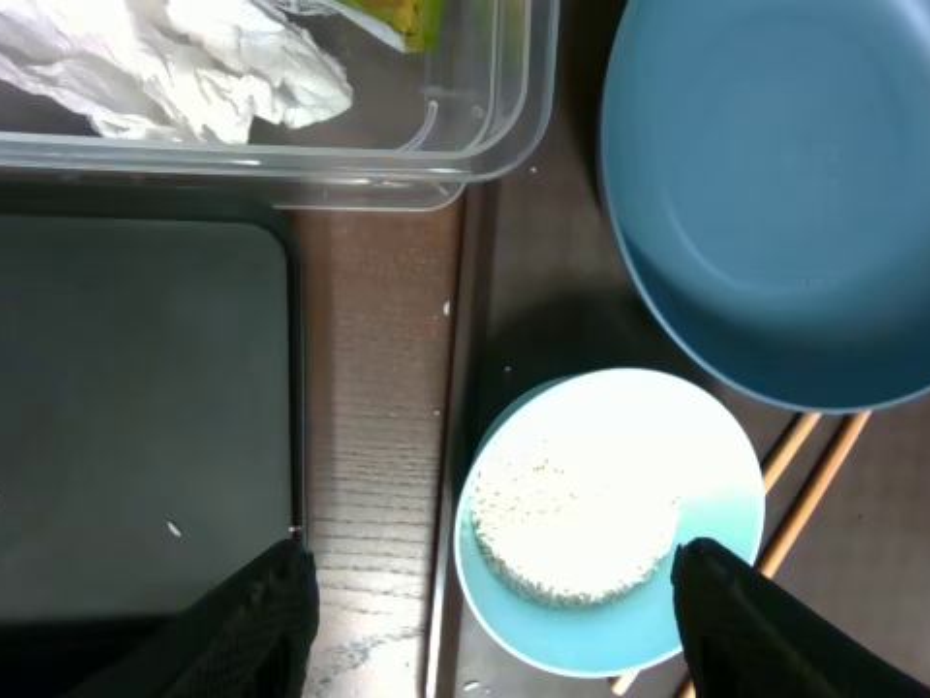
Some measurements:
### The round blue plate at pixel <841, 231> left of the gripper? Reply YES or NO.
NO

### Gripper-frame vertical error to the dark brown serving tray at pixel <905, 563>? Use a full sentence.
The up/down move of the end effector in its own frame that lines it up with the dark brown serving tray at pixel <905, 563> is 16.5 centimetres down.

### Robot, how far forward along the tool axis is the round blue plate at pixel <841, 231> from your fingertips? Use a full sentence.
In the gripper's forward direction, the gap from the tips to the round blue plate at pixel <841, 231> measures 20.4 centimetres.

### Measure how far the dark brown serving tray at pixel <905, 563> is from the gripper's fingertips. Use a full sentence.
The dark brown serving tray at pixel <905, 563> is located 31.6 centimetres from the end effector's fingertips.

